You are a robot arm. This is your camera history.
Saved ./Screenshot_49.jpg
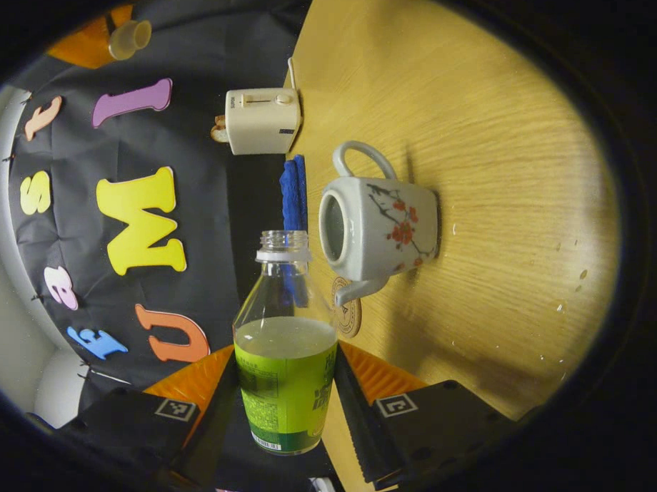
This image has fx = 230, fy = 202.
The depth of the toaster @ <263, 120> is 35.4 centimetres.
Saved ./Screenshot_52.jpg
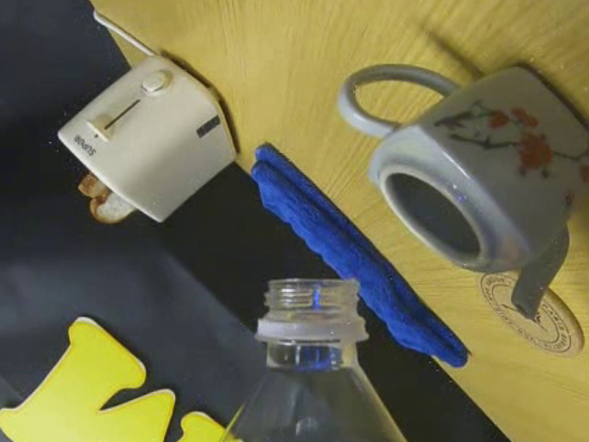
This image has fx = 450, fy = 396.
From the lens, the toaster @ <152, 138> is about 42.6 centimetres away.
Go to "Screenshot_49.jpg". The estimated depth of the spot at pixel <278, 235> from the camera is 10.9 centimetres.
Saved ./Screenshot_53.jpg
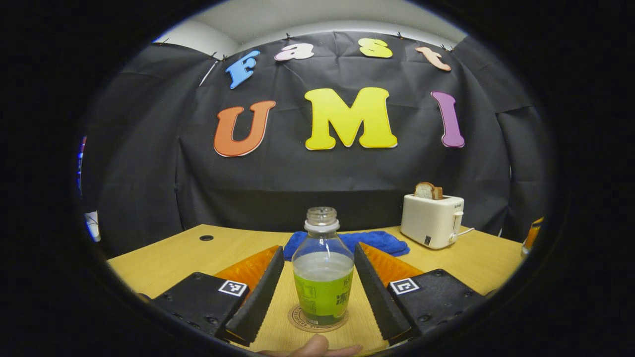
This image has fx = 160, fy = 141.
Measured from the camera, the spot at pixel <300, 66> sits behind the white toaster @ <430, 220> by 22.6 centimetres.
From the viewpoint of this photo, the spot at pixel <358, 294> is 19.5 centimetres away.
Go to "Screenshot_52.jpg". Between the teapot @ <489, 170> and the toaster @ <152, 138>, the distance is 38.3 centimetres.
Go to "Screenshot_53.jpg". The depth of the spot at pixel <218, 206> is 56.8 centimetres.
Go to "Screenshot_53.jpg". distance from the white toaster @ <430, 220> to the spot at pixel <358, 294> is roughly 28.9 centimetres
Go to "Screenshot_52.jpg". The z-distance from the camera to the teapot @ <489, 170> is 10.3 centimetres.
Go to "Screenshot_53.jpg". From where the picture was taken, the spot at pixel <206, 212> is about 58.2 centimetres away.
